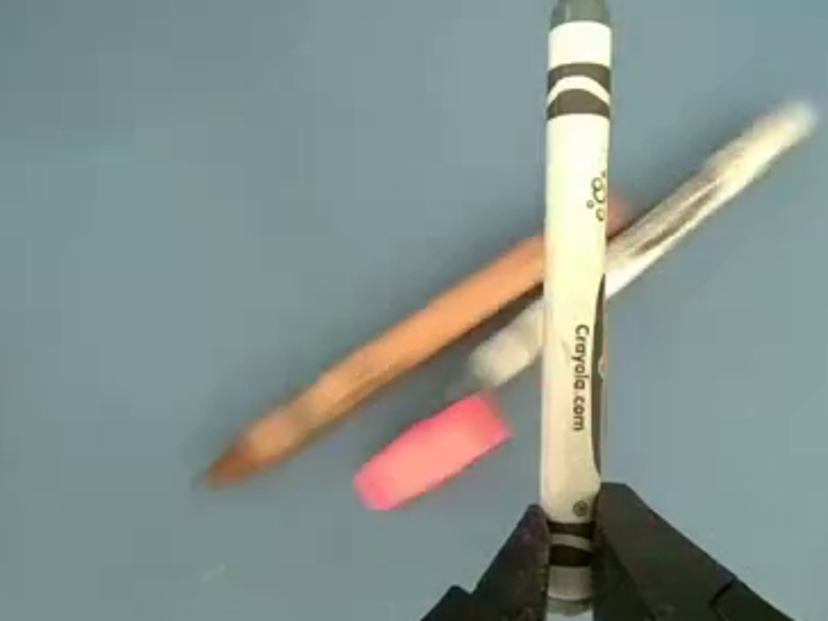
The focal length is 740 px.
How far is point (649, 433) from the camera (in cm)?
14.6
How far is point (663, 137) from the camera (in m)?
0.148
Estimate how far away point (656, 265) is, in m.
0.147
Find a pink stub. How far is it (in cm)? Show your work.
Location: (449, 440)
Edges: (359, 496), (496, 411)
Size in pixels = √((496 - 359)² + (496 - 411)²) = 161 px
Physical size ≈ 3.1 cm
Depth = focal length · physical size / size in pixels = 740 · 3.1 / 161 = 14.2 cm
